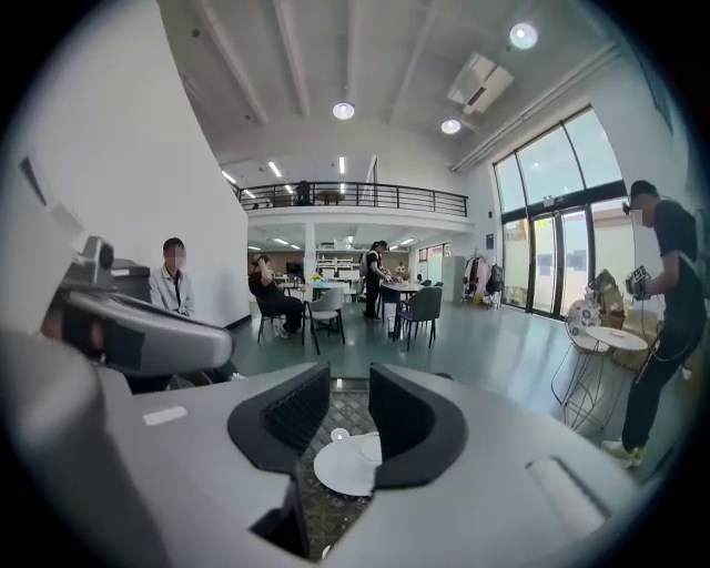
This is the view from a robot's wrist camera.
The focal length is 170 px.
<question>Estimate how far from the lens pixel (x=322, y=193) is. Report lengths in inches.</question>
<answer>Approx. 163.8 inches.</answer>
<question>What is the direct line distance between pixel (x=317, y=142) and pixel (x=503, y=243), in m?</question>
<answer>Approx. 5.820 meters.</answer>
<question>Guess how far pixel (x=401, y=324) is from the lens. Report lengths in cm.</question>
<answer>Approx. 213.9 centimeters.</answer>
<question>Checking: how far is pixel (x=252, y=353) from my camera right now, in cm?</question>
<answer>Approx. 170.1 centimeters.</answer>
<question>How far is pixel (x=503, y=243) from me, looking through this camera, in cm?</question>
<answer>Approx. 350.6 centimeters.</answer>
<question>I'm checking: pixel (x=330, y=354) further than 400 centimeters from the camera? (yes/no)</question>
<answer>No.</answer>
